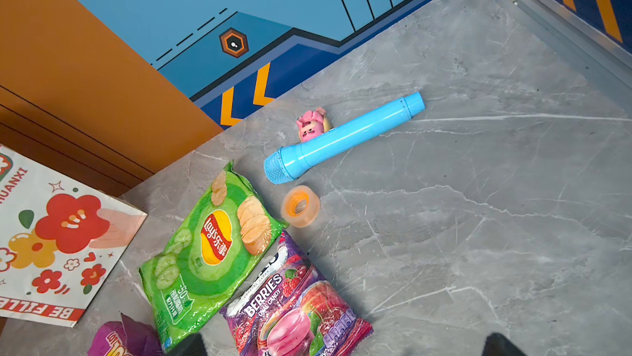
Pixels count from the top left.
(1) In what sideways direction, relative to this photo, does the berry candy bag at 297,331 have to be moved to line up with the gripper?
Solution: right
(2) is the green chips bag at 216,247 right of the gripper? Write 1 for yes and 0 for no.
Solution: 0
(3) Does the green chips bag at 216,247 need to move down or up in the image so that it reaches the berry candy bag at 297,331?
Solution: down
